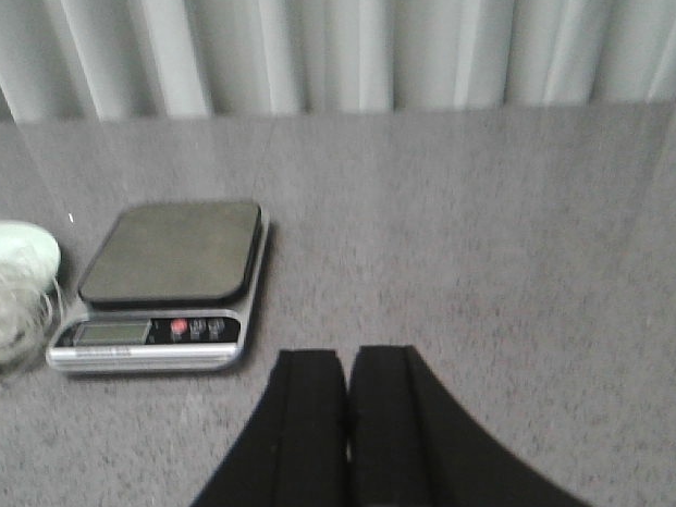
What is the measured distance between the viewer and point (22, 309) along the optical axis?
0.445 m

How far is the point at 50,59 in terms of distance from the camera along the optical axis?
76.9cm

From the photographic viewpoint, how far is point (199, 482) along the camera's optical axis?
34.4cm

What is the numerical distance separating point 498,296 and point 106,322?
0.323m

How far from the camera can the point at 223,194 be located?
0.611m

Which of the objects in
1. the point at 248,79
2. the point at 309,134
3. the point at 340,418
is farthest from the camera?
the point at 248,79

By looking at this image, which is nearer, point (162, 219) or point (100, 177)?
point (162, 219)

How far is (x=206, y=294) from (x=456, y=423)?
366 mm

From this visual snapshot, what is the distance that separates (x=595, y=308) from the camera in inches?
17.48

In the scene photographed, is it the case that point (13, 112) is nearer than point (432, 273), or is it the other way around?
point (432, 273)

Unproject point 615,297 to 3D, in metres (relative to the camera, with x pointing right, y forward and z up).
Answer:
(0.231, 0.453, -0.037)

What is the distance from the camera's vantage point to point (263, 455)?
7.7cm

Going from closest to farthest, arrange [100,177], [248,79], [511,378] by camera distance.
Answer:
[511,378] < [100,177] < [248,79]

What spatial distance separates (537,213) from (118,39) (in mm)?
606

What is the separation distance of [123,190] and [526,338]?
0.467m

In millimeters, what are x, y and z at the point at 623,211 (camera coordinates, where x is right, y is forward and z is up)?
(289, 548, 43)

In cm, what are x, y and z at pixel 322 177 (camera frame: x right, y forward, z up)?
(-1.8, 63.1, 8.9)

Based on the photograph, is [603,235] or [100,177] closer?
[603,235]

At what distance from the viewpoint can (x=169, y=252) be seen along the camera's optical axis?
471mm

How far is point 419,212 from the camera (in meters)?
0.564

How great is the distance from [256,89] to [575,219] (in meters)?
0.481

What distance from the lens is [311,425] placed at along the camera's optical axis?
0.276ft

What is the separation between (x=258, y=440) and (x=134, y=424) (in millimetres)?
338
